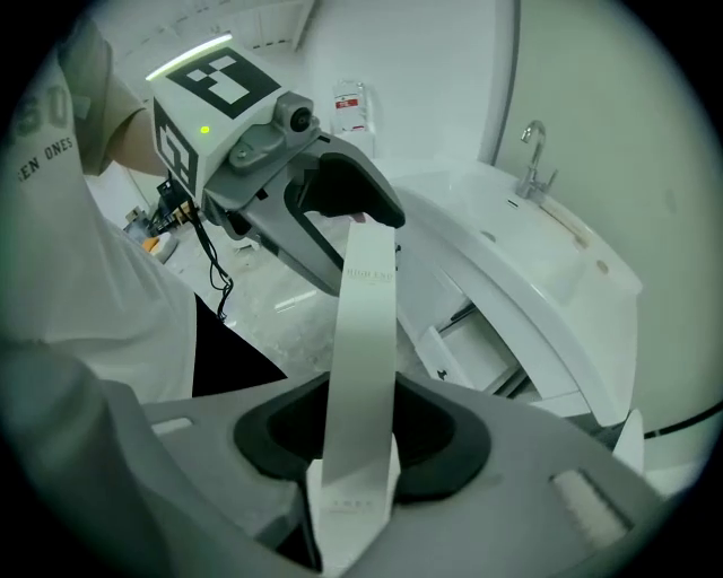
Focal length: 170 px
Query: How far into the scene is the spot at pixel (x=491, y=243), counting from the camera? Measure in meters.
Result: 0.250 m
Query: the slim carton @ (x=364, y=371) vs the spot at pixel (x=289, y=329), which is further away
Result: The spot at pixel (x=289, y=329)
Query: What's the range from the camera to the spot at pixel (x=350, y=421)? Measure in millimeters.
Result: 79 mm
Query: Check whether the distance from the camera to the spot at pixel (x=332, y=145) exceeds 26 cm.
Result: No
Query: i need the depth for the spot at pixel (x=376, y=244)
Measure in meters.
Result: 0.117 m
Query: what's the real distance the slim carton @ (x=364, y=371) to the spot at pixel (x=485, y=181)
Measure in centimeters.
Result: 76.8 cm
